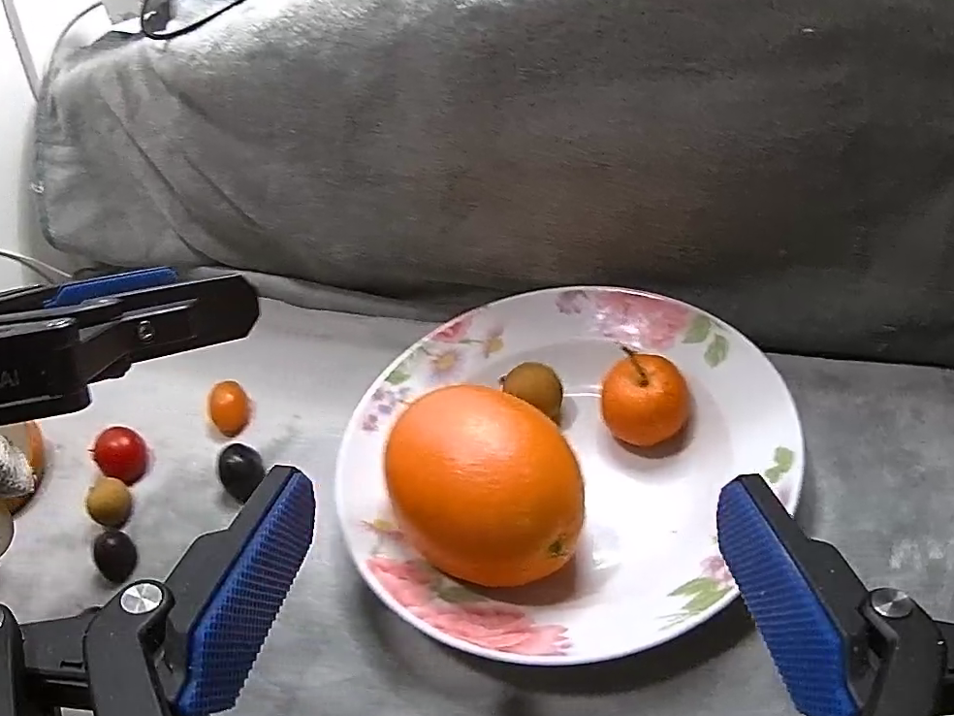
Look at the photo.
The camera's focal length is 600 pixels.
* **the orange @ (483, 478) est. width:** 6 centimetres.
* **estimated 3D distance, the flowered plate @ (644, 575) to the orange @ (483, 478):** 7 centimetres.
* **the flowered plate @ (644, 575) range from camera:** 19 centimetres.
